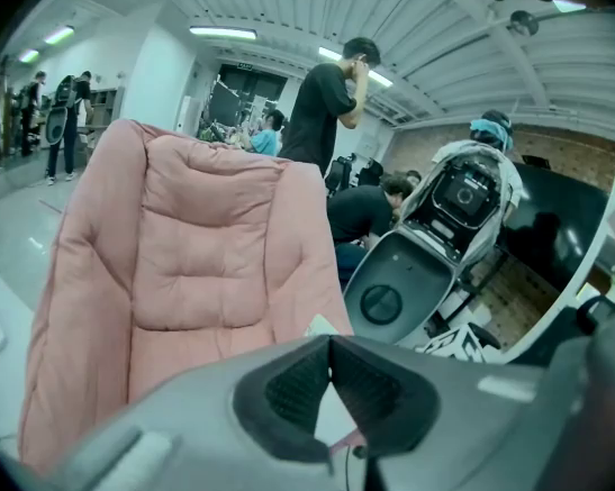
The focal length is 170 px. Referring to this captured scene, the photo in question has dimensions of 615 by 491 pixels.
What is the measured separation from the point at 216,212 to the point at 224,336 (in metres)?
0.322

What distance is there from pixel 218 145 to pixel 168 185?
0.172 meters

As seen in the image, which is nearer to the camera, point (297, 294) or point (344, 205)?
point (297, 294)

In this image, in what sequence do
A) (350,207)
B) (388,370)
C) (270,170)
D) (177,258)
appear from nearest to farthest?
(388,370)
(177,258)
(270,170)
(350,207)

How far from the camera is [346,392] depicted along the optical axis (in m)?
0.088

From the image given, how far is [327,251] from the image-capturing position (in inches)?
17.15

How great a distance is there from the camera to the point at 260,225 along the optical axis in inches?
18.93

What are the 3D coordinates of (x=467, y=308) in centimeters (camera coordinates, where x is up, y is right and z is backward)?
(-62.8, 160.0, -123.1)

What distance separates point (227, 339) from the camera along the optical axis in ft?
1.267

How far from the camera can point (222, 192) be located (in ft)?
1.317

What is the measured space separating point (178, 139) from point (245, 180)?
0.207 m

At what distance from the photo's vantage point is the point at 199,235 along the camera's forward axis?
15.97 inches

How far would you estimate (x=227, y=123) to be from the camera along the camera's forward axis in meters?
1.522

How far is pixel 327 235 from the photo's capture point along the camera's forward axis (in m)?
0.455

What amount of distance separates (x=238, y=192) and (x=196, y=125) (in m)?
1.369

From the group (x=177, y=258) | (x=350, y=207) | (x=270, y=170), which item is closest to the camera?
(x=177, y=258)

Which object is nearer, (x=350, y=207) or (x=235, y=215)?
(x=235, y=215)

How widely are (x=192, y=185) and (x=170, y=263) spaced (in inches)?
7.71

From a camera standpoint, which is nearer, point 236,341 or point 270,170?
point 236,341

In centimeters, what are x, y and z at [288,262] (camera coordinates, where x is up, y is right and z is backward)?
(-4.4, -5.0, -44.0)

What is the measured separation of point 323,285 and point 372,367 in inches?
13.13

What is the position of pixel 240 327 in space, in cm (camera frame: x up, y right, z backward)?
(-22.5, -18.9, -42.7)

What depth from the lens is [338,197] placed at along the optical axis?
112.8cm
